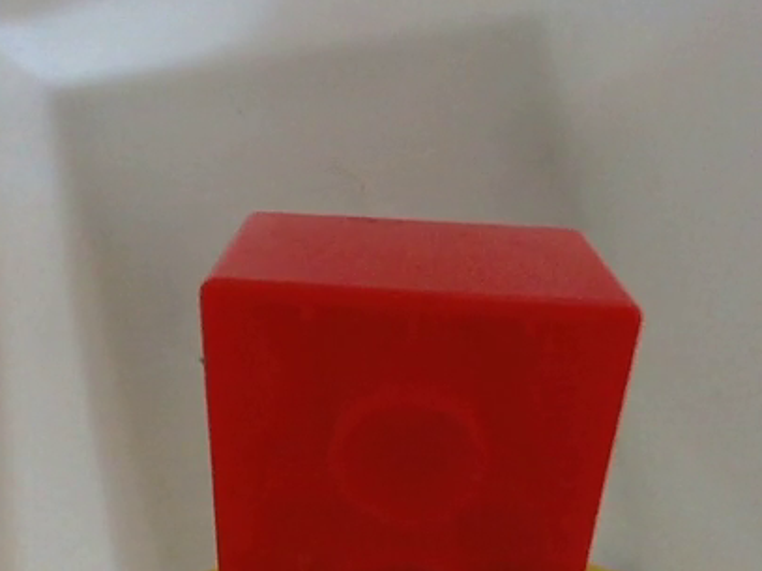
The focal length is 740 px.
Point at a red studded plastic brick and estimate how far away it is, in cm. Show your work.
Pixel: (418, 379)
Opposite edges: (216, 492), (600, 492)
Span in the image = 600 - 216 = 384 px
Actual span ≈ 3.1 cm
Distance from the camera = focal length · actual span / span in the image = 740 · 3.1 / 384 = 6.0 cm
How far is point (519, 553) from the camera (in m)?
0.062
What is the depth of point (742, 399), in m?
0.157
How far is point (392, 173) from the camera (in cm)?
15.1
